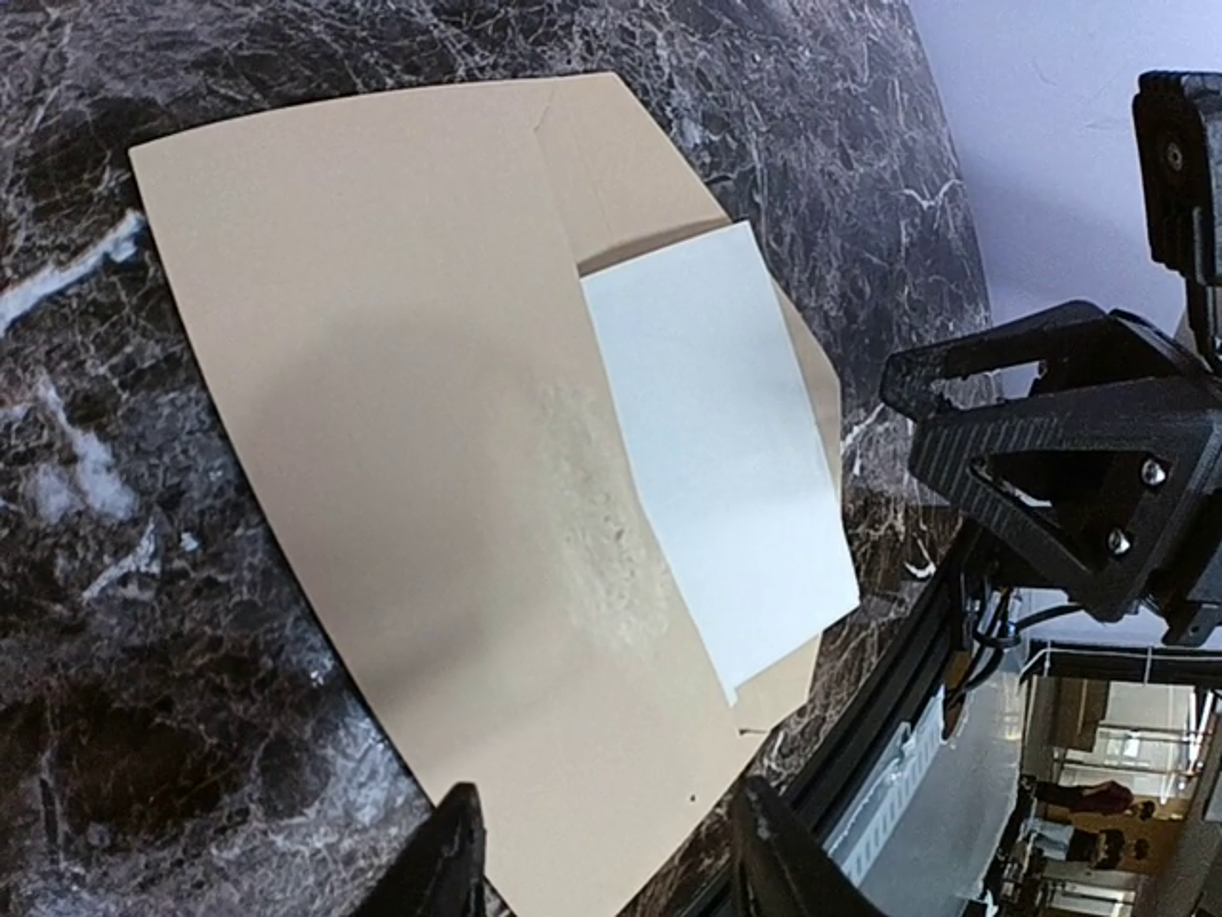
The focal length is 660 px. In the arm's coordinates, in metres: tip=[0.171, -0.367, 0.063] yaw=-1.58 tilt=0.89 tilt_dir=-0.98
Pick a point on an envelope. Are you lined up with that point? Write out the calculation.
Envelope: at (375, 256)
Going straight down, the gripper lands at: (441, 727)
Gap right in the image ≈ -0.015 m
Gap up in the image ≈ 0.095 m
Image right, in the arm's axes = (cos(yaw), sin(yaw)) = (cos(-1.58), sin(-1.58)) = (-0.009, -1.000)
Image up, in the arm's axes = (-sin(yaw), cos(yaw)) = (1.000, -0.009)
Move = gap right * image right + gap up * image up = -0.015 * (-0.009, -1.000) + 0.095 * (1.000, -0.009) = (0.095, 0.014) m
Target = tip + move = (0.171, -0.367) + (0.095, 0.014) = (0.266, -0.353) m
Distance to move = sqrt(0.095^2 + 0.014^2) = 0.096 m
Lined up (within 0.02 m)? 0.096 >= 0.02, so no
